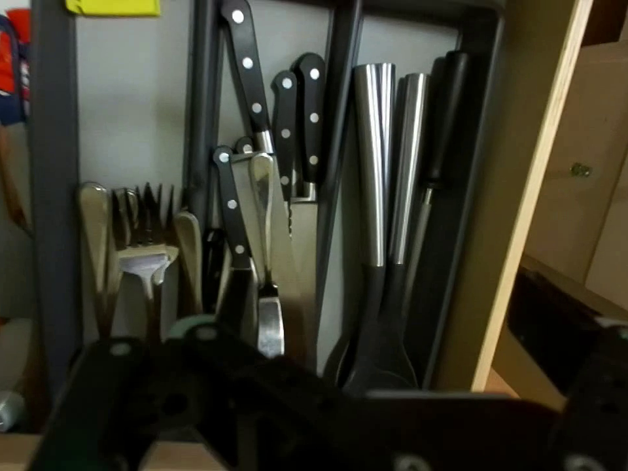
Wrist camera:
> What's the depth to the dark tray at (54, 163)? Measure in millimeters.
363 mm.
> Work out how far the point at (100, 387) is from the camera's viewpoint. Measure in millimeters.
93 mm.
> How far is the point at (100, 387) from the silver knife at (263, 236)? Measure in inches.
12.7 in.
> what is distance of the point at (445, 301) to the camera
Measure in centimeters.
44.5 cm.
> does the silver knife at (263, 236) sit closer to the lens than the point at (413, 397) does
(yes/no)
No.
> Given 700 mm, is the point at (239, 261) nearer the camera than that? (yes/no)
Yes.
